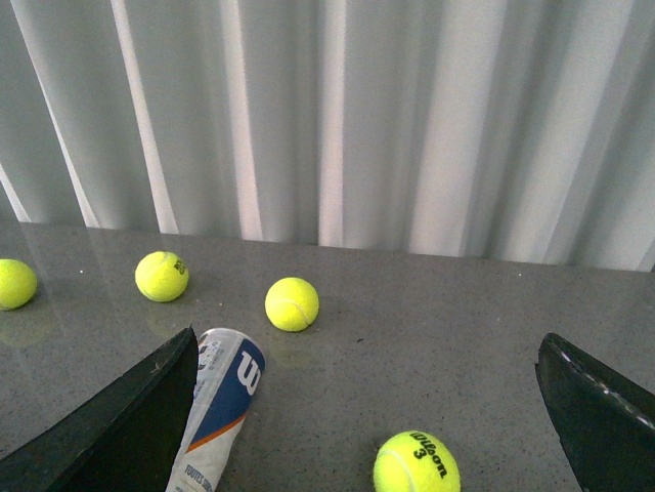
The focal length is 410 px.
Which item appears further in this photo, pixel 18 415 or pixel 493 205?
pixel 493 205

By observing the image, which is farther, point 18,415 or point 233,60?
point 233,60

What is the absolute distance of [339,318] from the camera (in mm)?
551

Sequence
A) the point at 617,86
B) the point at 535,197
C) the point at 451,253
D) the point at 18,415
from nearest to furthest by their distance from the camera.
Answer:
the point at 18,415 < the point at 617,86 < the point at 535,197 < the point at 451,253

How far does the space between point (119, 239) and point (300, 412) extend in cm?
49.6

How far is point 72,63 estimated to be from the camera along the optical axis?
23.57 inches

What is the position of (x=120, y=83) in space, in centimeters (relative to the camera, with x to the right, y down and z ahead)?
(-31.8, -25.6, 61.9)

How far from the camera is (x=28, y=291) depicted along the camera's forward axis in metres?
0.546

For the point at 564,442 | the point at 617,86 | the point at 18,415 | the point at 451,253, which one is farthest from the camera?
the point at 451,253

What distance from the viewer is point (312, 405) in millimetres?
428

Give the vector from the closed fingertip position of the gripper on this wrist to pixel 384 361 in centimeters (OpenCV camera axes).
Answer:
(5.9, 10.8, 38.3)

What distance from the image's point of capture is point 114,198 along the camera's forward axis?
0.735 m

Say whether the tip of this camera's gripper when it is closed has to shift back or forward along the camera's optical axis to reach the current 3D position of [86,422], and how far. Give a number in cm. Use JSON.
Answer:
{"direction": "back", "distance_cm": 3.2}

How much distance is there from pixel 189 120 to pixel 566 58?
21.83 inches

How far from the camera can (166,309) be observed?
55.9 cm

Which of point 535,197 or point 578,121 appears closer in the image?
point 578,121

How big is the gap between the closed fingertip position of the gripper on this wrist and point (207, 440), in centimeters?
27.3

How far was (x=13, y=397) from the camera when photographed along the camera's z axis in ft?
1.407

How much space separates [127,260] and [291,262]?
0.268 m

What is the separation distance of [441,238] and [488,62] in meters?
0.281

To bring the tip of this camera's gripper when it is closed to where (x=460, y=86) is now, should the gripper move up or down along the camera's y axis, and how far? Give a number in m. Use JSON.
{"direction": "up", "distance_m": 0.253}

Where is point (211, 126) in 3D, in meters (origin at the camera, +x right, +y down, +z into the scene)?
(-0.190, -0.203, 0.663)

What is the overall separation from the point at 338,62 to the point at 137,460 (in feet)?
1.871

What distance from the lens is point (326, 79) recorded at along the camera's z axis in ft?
1.899

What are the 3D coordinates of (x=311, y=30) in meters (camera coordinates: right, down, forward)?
(-0.023, -0.306, 0.562)

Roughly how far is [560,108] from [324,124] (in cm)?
33.8

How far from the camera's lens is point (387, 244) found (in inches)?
28.88
